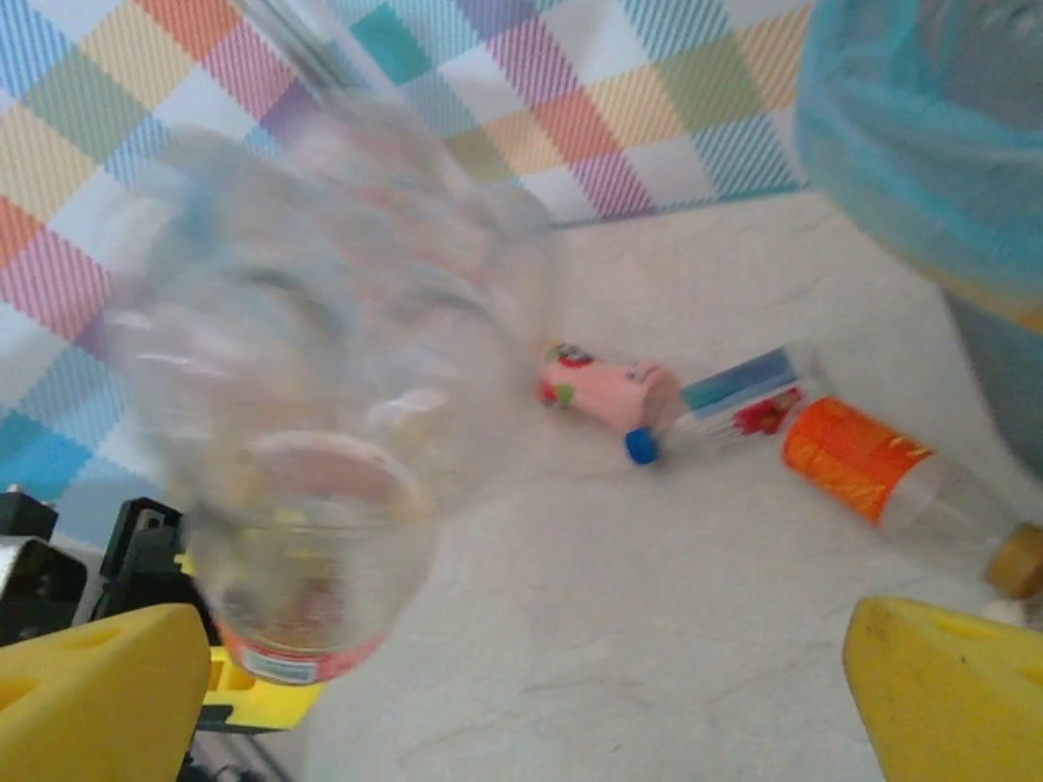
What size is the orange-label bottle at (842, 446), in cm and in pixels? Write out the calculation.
Real size ~ 7.2 cm
Edges: (799, 417), (898, 483)
Size in the image = sqrt((898 - 799)**2 + (483 - 417)**2) = 119 px
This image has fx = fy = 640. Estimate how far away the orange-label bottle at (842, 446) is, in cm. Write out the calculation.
Depth = focal length * real size / size in the image = 640 * 7.2 / 119 = 38.7 cm
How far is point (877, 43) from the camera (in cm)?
24.0
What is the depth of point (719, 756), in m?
0.394
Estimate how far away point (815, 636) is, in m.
0.400
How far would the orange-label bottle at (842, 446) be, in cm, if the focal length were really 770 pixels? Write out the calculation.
Depth = focal length * real size / size in the image = 770 * 7.2 / 119 = 46.6 cm
